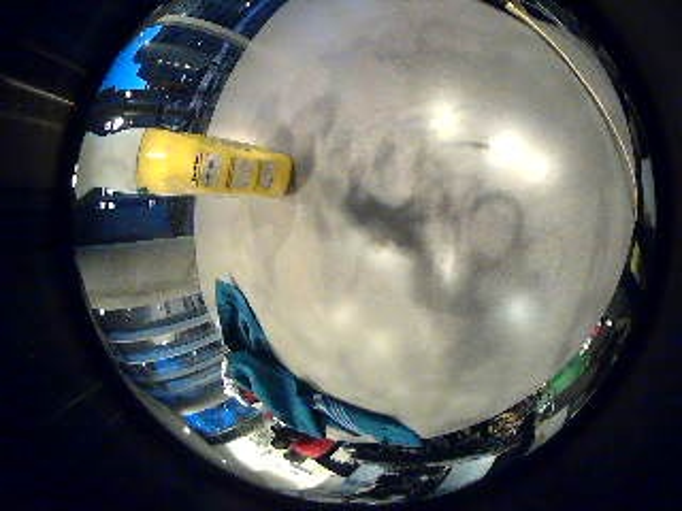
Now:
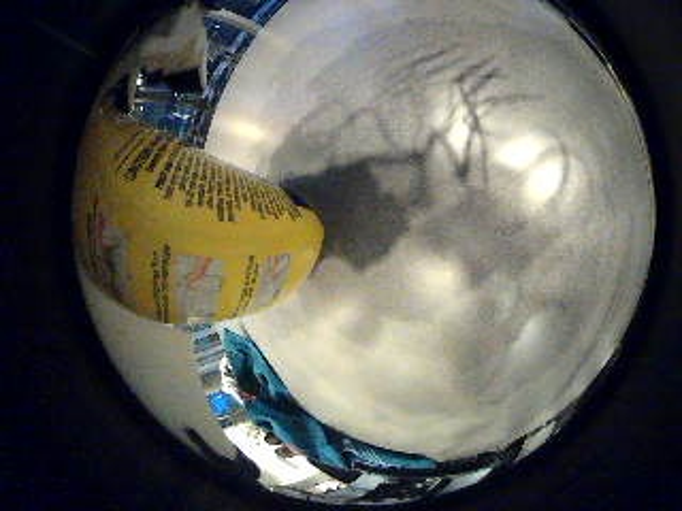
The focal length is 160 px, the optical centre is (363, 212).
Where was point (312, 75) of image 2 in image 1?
[278, 92]
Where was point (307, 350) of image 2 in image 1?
[271, 254]
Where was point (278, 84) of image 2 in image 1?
[261, 97]
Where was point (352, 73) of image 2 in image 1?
[294, 89]
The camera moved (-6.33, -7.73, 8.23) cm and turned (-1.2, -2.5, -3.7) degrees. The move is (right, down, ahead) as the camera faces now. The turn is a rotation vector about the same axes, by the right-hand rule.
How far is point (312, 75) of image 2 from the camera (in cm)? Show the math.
In image 1: (278, 92)
Lens distortion: too large to triangulate
Depth ≈ 9.8 cm
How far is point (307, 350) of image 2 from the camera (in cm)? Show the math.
In image 1: (271, 254)
Lens distortion: too large to triangulate
Depth ≈ 10.6 cm
